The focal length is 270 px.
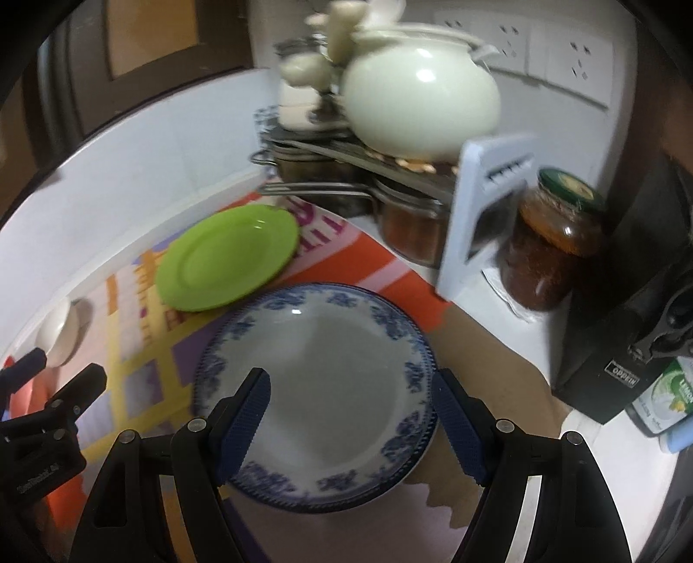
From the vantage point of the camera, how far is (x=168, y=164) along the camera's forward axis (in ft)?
1.029

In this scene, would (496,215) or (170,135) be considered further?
(170,135)

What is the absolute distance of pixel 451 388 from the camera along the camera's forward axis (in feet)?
0.298

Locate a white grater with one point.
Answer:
(485, 212)

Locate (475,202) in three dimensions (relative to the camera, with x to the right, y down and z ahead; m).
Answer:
(0.090, -0.069, 0.168)

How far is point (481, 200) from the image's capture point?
0.173 meters

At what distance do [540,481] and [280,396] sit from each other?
23.3cm

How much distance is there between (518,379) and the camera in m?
0.199

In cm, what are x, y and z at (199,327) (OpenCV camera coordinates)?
(-16.7, 3.2, 26.0)

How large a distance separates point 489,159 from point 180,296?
338 mm

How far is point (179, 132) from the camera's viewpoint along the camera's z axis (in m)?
0.292

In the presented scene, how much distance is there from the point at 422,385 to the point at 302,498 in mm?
125

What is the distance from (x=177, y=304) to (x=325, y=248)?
0.193 m

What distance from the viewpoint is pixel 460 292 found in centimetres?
27.1

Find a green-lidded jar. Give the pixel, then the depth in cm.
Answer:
[550, 247], 18.3 cm

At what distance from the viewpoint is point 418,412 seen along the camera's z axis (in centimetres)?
18.2

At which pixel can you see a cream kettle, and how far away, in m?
[422,106], 0.153 m

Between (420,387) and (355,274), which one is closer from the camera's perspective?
(420,387)

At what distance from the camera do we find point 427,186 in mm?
190
